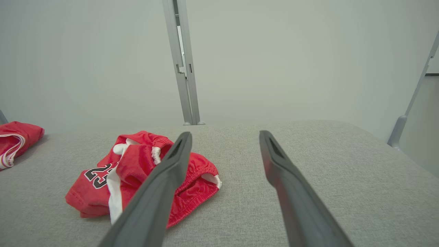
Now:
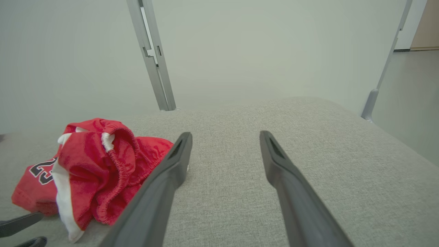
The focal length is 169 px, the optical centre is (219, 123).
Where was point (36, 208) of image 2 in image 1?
[87, 209]
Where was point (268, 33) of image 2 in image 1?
[294, 56]
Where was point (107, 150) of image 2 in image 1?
[156, 163]
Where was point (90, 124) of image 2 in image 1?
[140, 137]
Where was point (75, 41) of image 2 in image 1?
[117, 56]
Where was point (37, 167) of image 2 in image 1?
[91, 172]
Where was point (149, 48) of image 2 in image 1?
[182, 65]
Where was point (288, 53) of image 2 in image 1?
[314, 75]
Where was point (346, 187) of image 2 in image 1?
[378, 219]
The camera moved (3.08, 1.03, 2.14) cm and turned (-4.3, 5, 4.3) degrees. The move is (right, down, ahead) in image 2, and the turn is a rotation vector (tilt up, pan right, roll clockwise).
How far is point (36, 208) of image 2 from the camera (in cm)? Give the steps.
Match in image 1: (87, 209)
Lens distortion: too large to triangulate
Depth ≈ 17.9 cm
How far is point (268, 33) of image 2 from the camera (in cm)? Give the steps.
Match in image 1: (294, 56)
Lens distortion: small
Without the rotation = (294, 56) rotated by (4.3, -5, -4.3) degrees = (274, 38)
Shift in x = 274 - 268 = 6 px, too small to triangulate
Depth ≈ 63.7 cm
